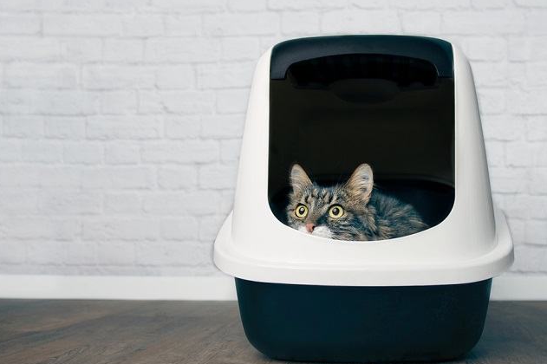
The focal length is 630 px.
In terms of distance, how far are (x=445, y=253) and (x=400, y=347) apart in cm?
18

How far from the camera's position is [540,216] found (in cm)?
183

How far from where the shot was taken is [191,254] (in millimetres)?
1910

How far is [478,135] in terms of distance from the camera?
1.10 metres

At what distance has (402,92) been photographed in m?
1.17

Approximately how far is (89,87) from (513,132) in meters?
1.28

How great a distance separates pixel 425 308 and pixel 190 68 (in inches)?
45.7

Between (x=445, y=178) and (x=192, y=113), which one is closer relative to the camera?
(x=445, y=178)

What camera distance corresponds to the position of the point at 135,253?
1.92 m

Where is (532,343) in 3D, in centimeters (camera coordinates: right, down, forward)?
(52, 33, 127)

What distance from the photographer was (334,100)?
3.85ft

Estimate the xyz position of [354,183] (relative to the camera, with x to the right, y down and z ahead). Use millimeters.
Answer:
(144, 2, 1119)

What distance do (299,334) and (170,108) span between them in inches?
41.3

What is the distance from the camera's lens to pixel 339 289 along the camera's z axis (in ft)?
3.32

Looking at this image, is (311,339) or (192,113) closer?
(311,339)

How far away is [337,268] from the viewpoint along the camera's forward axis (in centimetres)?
99

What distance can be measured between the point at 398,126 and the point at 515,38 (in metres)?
0.89

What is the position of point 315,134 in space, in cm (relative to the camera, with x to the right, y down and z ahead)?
(8, -9, 116)

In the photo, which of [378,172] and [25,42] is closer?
[378,172]

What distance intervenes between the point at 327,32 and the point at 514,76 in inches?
22.1

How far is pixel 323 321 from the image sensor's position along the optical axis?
103cm
